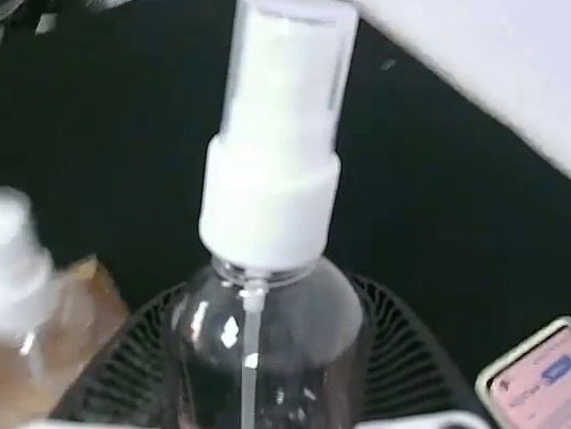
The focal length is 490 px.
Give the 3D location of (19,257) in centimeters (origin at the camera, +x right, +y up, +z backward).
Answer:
(-7.6, -1.2, -14.2)

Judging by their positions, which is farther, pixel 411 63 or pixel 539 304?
pixel 411 63

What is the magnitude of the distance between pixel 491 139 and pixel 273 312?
30.1cm

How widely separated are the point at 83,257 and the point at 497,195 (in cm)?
26.3

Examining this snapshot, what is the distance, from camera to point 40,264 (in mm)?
151

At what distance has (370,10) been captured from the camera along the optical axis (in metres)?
0.419

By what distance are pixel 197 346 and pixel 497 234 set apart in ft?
0.842

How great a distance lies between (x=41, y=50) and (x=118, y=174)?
0.118 meters

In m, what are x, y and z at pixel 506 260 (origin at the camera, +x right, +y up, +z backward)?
(0.135, -0.028, -0.296)

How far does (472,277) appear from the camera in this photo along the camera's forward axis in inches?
11.40

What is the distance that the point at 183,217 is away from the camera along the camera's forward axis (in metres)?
0.304

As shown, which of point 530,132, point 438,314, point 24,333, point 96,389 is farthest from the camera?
point 530,132

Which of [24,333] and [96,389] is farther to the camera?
[24,333]

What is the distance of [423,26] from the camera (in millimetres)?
394

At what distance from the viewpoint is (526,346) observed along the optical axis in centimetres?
26.5

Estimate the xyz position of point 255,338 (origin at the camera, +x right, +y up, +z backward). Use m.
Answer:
(-0.006, -0.024, -0.095)

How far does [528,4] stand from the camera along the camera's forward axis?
1.083ft

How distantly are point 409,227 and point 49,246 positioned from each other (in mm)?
218

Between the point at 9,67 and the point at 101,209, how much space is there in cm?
13.3

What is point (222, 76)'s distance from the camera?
1.167ft

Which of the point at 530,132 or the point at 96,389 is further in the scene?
the point at 530,132

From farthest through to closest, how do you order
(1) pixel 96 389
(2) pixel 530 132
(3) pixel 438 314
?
(2) pixel 530 132 > (3) pixel 438 314 > (1) pixel 96 389

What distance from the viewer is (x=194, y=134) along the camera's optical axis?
33.2 cm
